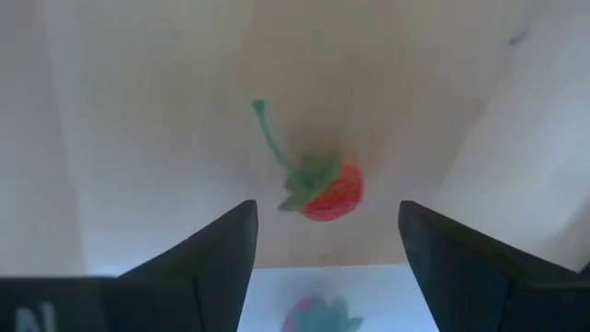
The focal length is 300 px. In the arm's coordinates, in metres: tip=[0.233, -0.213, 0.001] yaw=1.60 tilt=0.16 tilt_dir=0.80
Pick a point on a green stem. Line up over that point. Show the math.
Green stem: at (274, 145)
Spot straight below the gripper: (317, 197)
Error right in the image ≈ -0.016 m
Error up in the image ≈ 0.022 m
Image right, in the arm's axes = (cos(yaw), sin(yaw)) = (cos(1.60), sin(1.60)) = (-0.029, 1.000)
Image up, in the arm's axes = (-sin(yaw), cos(yaw)) = (-1.000, -0.029)
Move = error right × image right + error up × image up = -0.016 × (-0.029, 1.000) + 0.022 × (-1.000, -0.029) = (-0.022, -0.017) m
Target = tip + move = (0.233, -0.213) + (-0.022, -0.017) = (0.211, -0.230) m
Distance to move = √((-0.022)² + (-0.017)²) = 0.028 m
Already lined up (within 0.02 m)? 0.028 ≥ 0.02, so no
